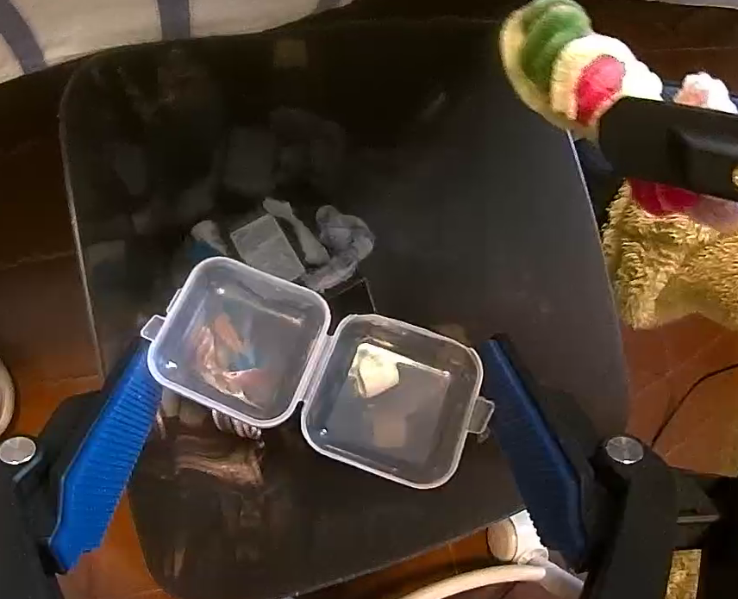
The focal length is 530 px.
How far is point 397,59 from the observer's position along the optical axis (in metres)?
0.19

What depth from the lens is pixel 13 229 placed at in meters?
0.33

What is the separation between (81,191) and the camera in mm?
148

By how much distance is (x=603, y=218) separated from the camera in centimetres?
36.5

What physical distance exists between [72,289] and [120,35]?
0.26 meters

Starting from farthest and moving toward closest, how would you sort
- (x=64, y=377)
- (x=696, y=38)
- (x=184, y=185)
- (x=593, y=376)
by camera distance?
(x=696, y=38) → (x=64, y=377) → (x=593, y=376) → (x=184, y=185)

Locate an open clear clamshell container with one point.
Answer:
(235, 342)

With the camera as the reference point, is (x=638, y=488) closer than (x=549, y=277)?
Yes

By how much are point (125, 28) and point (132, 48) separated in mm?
15

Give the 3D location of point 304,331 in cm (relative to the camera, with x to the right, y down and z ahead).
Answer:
(-1.4, 0.7, 11.6)

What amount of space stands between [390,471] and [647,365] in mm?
517

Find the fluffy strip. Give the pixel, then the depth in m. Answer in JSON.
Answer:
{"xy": [554, 58], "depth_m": 0.115}

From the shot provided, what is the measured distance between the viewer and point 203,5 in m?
0.14

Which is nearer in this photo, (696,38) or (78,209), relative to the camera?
(78,209)

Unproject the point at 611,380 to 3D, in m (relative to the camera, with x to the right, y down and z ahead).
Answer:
(0.102, 0.037, 0.207)

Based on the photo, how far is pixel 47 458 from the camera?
0.07 meters

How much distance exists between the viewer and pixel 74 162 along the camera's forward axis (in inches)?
5.76

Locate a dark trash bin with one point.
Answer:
(494, 213)

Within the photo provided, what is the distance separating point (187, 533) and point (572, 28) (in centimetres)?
18.6

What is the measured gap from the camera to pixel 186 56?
6.47 inches
